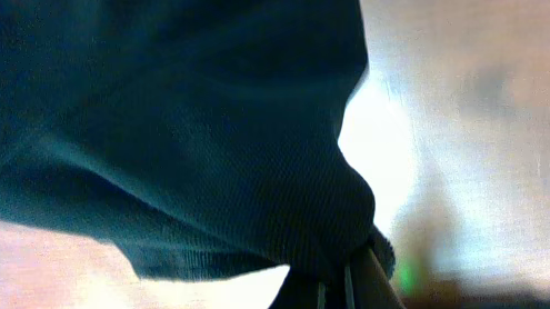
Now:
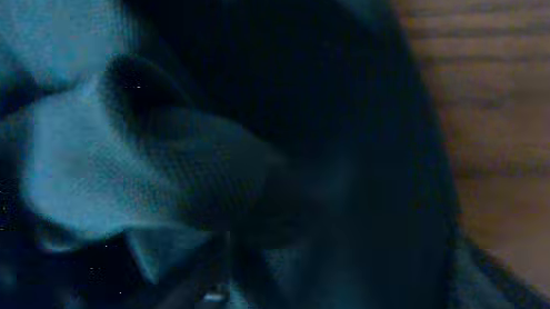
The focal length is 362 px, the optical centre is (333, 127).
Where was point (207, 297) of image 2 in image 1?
on the gripper
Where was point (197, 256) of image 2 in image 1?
on the gripper
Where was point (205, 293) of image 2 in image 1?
on the gripper
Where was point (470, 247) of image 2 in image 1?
on the gripper
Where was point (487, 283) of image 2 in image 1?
on the gripper
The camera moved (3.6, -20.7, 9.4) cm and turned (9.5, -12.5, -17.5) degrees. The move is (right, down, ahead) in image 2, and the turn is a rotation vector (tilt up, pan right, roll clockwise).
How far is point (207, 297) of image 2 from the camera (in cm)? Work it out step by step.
Same point in image 1: it moves with the camera, so can't triangulate
Estimated depth ≈ 7.8 cm
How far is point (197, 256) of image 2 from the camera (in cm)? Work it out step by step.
Same point in image 1: it moves with the camera, so can't triangulate
Estimated depth ≈ 7.8 cm
